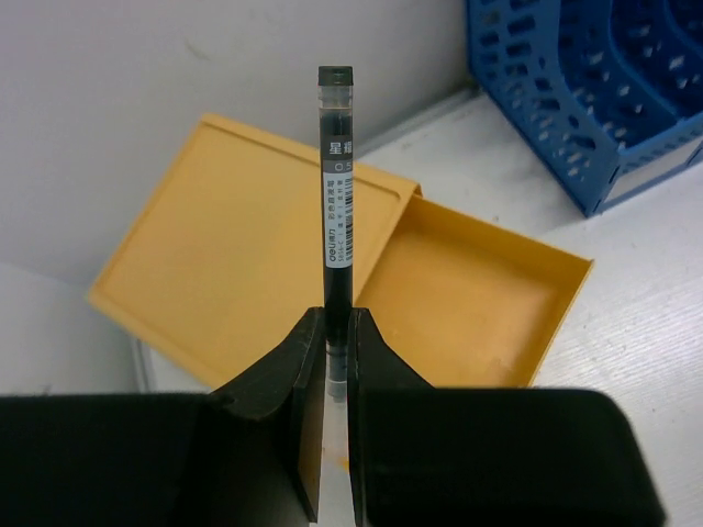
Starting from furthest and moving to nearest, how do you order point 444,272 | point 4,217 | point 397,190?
point 4,217, point 444,272, point 397,190

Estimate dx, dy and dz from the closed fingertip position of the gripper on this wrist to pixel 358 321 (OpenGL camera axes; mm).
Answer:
(7, 1, 24)

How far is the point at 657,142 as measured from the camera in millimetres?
341

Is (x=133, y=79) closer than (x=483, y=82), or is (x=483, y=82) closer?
(x=133, y=79)

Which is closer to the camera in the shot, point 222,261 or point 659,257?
point 222,261

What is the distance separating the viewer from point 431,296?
1.050 ft

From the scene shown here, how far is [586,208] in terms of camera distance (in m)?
0.45

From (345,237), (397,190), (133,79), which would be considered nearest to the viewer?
(345,237)

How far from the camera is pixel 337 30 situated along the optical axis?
451 mm

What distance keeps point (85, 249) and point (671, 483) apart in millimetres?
720

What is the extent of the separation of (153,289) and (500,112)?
441 millimetres

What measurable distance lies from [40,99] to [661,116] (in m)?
0.56

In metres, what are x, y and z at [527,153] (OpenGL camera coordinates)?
(0.202, 0.136, -0.498)

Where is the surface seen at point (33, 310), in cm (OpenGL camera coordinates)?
(-41.5, -5.2, -54.7)

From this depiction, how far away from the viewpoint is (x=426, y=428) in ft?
0.10

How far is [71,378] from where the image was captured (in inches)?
21.89

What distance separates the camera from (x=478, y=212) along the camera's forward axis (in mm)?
494

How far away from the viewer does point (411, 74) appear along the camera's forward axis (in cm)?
54.0

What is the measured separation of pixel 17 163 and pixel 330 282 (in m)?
0.47

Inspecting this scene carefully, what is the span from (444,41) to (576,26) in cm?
16.2

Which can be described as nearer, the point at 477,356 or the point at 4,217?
the point at 477,356

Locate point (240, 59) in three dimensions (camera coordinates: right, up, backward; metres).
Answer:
(-0.119, 0.217, -0.440)

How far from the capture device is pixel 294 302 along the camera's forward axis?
0.28 metres

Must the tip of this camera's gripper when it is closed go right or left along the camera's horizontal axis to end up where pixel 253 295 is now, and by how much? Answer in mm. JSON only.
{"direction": "left", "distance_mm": 62}

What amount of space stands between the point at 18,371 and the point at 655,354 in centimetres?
68.1

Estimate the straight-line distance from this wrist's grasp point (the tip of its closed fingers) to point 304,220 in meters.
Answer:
0.16

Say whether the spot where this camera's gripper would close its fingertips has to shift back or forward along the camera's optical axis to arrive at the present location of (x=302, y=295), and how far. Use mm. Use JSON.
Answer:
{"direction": "forward", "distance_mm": 129}
